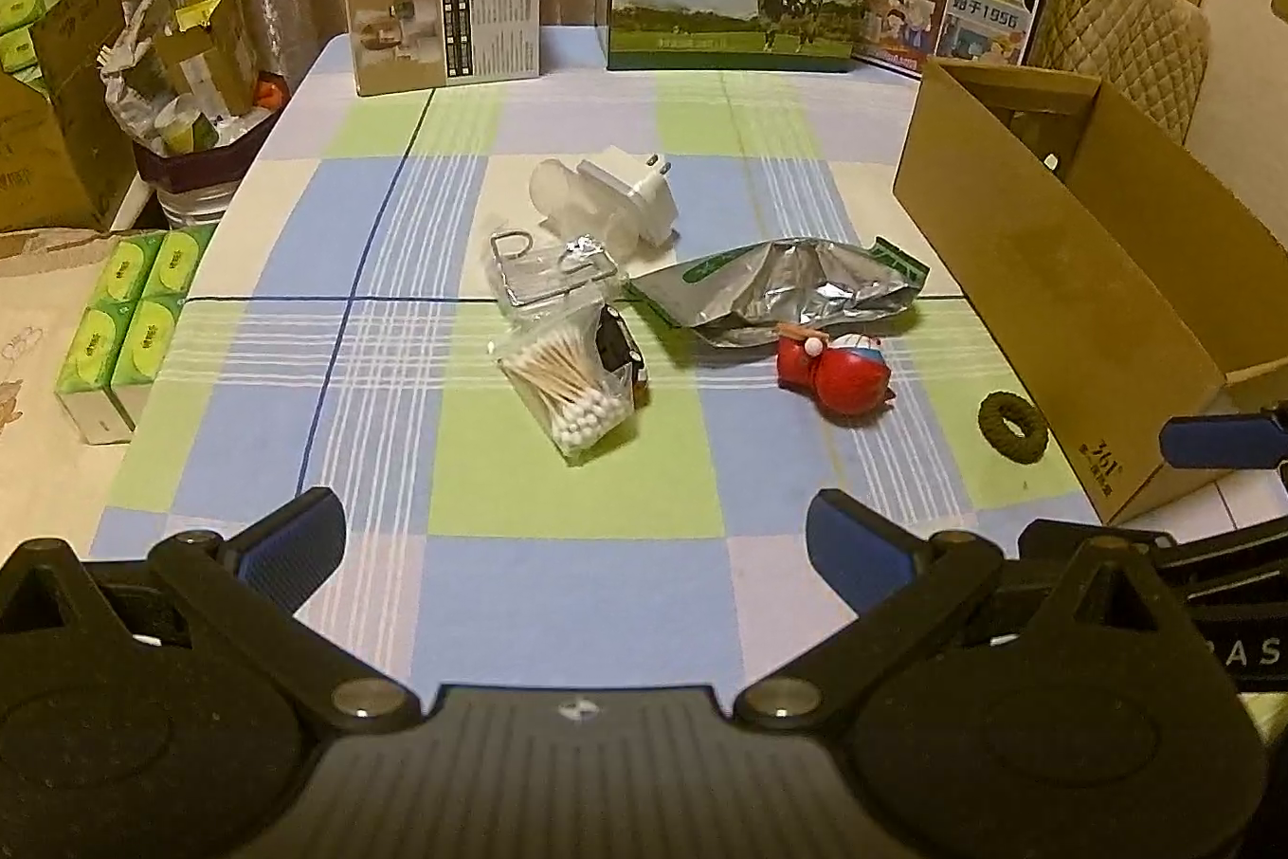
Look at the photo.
**Question:** The cardboard box at 440,1 or the red toy, which one is longer in real life?
**Answer:** cardboard box

**Question:** left or right: which way does the red toy go to reach the cardboard box at 440,1?
**Answer:** left

**Question:** Toward the red toy: does the cardboard box at 440,1 go closer to the camera or farther from the camera?
**Answer:** closer

